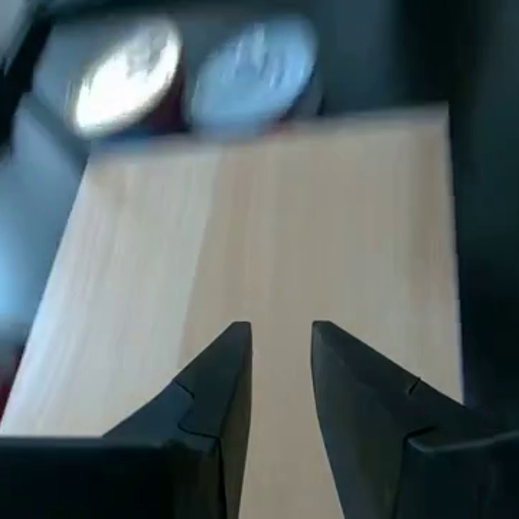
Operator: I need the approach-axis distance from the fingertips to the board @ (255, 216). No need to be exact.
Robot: 13 cm
